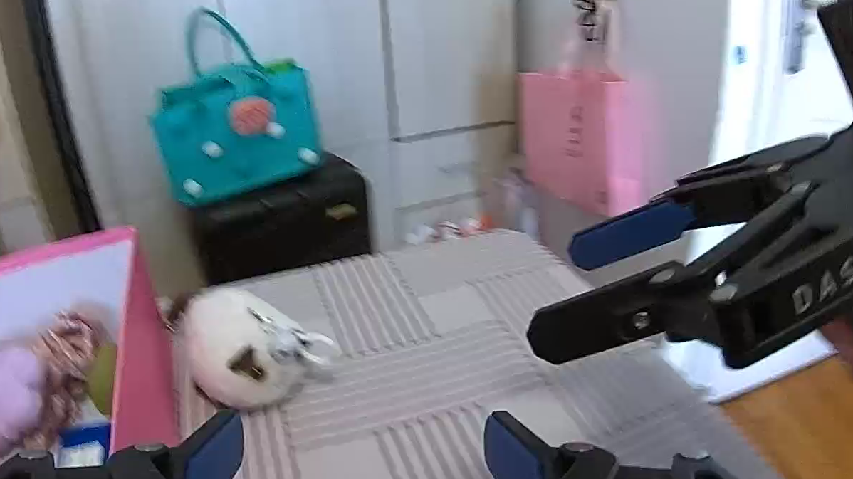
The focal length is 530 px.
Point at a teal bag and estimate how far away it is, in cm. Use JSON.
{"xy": [238, 129], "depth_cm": 85.6}
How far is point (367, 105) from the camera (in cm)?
111.0
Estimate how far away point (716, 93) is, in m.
0.628
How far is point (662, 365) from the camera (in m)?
0.340
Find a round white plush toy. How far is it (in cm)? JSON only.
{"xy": [246, 354], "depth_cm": 31.2}
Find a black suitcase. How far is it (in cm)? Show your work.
Pixel: (310, 218)
Opposite edges: (193, 235), (367, 199)
Apparent size = √((367 - 193)² + (235 - 199)²) = 178 px
Actual size ≈ 33.0 cm
Distance = focal length × actual size / apparent size = 530 × 33.0 / 178 = 98.3 cm
